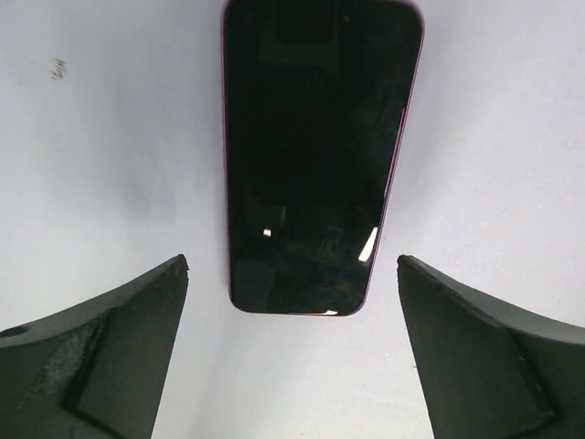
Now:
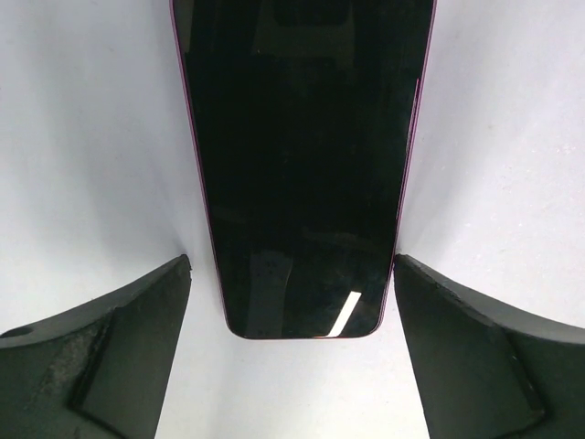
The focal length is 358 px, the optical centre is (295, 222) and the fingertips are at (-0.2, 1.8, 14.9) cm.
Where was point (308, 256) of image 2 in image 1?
[307, 236]
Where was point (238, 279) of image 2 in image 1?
[244, 255]
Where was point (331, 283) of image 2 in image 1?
[324, 263]
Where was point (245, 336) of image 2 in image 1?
[244, 309]
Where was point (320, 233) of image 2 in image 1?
[319, 216]
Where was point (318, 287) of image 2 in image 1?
[313, 266]
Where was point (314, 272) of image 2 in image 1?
[311, 251]
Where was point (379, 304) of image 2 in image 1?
[365, 285]
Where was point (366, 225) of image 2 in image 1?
[357, 212]
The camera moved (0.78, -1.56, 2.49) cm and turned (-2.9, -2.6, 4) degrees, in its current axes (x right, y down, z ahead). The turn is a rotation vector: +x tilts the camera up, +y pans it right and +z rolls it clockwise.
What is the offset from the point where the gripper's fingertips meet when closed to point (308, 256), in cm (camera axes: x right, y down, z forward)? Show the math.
Match in image 1: (307, 236)
Lens distortion: small
With the camera's turn undone = (307, 236) rotated by (2.9, 2.6, -4) degrees = (324, 216)
Shift in y = 216 − 256 = -40 px
Pixels from centre = 216 − 222 = -6 px
Depth = (focal length × move down − pixels from centre × move ahead) / shift = (358 × (-1.56) − (-6) × 2.49) / (-40) = (-558.48 − (-14.94)) / (-40) = -543.54 / (-40) = 13.6 cm
Right of the camera = (x − centre x) × depth / focal length = (308 − 295) × 13.6 / 358 = 0.5 cm
Down from the camera = (y − centre y) × depth / focal length = (256 − 222) × 13.6 / 358 = 1.3 cm
From the fingertips = (right, down, depth) − fingertips = (0.5, 1.3, 13.6) − (-0.2, 1.8, 14.9) = (0.7, -0.5, -1.3) cm
Would the fingertips close on that exact spot? maybe
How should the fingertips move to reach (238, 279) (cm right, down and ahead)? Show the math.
Match in image 1: (244, 255)
Lens distortion: small
With the camera's turn undone = (244, 255) rotated by (2.9, 2.6, -4) degrees = (262, 240)
Shift in y = 240 − 279 = -39 px
Pixels from centre = 240 − 222 = 18 px
Depth = (focal length × move down − pixels from centre × move ahead) / shift = (358 × (-1.56) − 18 × 2.49) / (-39) = (-558.48 − 44.82) / (-39) = -603.3 / (-39) = 15.5 cm
Right of the camera = (x − centre x) × depth / focal length = (238 − 295) × 15.5 / 358 = -2.5 cm
Down from the camera = (y − centre y) × depth / focal length = (279 − 222) × 15.5 / 358 = 2.5 cm
From the fingertips = (right, down, depth) − fingertips = (-2.5, 2.5, 15.5) − (-0.2, 1.8, 14.9) = (-2.3, 0.7, 0.6) cm
Would the fingertips close on that exact spot? maybe
